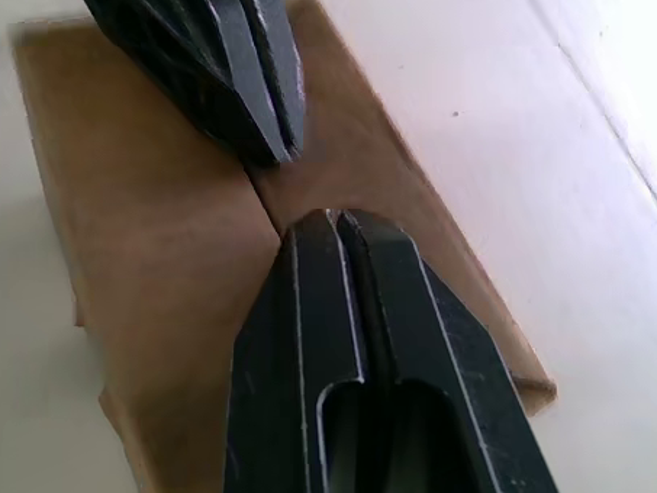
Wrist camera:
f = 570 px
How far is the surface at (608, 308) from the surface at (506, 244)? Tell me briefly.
Around 3.8 cm, point to point.

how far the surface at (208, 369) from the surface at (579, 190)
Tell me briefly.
Just about 16.5 cm.

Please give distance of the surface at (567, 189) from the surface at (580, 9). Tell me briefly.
Best guess: 9.9 cm.

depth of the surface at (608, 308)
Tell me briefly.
Looks like 19.2 cm.

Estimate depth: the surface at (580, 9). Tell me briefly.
Close to 25.2 cm.

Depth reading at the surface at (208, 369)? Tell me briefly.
Depth: 9.1 cm.

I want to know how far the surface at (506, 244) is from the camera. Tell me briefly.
The camera is 19.0 cm from the surface at (506, 244).

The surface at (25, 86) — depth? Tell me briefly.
Somewhere near 10.7 cm.

